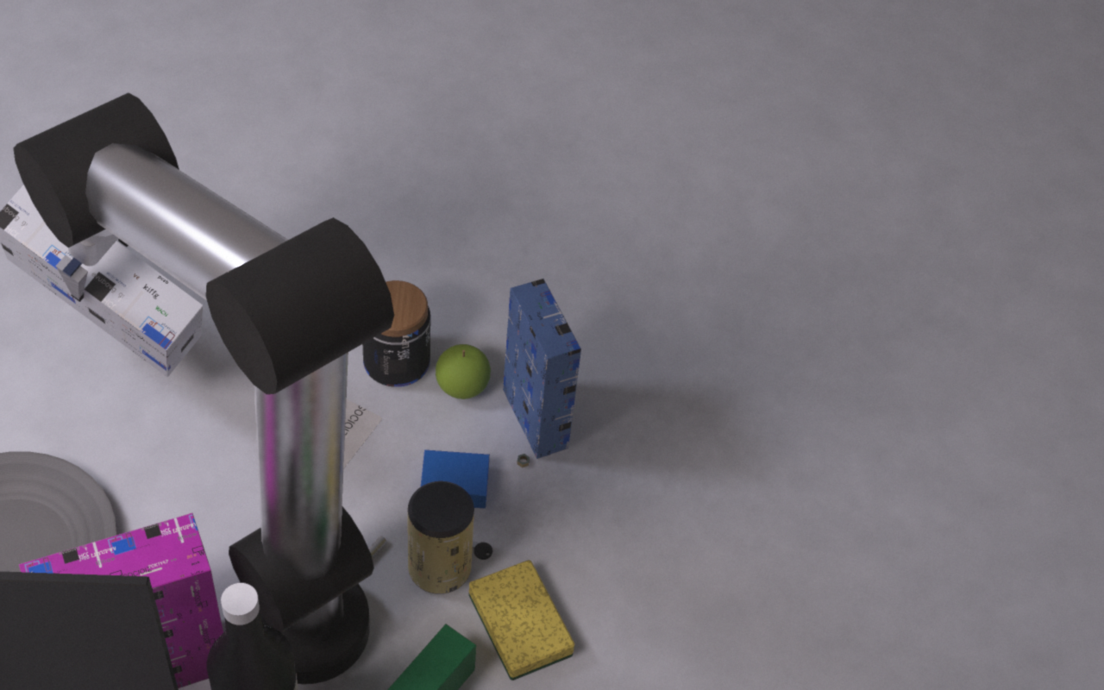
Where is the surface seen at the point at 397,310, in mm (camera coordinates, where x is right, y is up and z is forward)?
(-169, 38, 1820)

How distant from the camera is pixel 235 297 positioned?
1.169 m

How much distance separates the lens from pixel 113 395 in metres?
1.859

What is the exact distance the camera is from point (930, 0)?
92.54 inches

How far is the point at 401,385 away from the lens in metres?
1.882

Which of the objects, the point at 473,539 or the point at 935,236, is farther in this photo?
the point at 935,236

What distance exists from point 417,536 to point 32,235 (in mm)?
477

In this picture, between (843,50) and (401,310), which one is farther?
(843,50)

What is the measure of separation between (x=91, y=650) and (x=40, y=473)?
566mm

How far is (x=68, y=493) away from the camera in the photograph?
1.765 meters

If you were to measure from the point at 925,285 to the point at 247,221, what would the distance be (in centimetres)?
103.2

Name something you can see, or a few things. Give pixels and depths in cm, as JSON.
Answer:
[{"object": "key", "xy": [482, 550], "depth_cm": 176.7}, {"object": "jar", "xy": [403, 341], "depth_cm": 181.9}]

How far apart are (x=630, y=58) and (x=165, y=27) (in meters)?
0.621

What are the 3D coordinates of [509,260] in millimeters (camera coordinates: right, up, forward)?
(-51, 102, 2014)

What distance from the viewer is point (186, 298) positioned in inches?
64.90

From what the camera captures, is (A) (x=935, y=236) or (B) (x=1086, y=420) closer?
(B) (x=1086, y=420)

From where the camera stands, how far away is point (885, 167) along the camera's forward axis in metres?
2.148

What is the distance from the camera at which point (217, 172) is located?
2.069 m
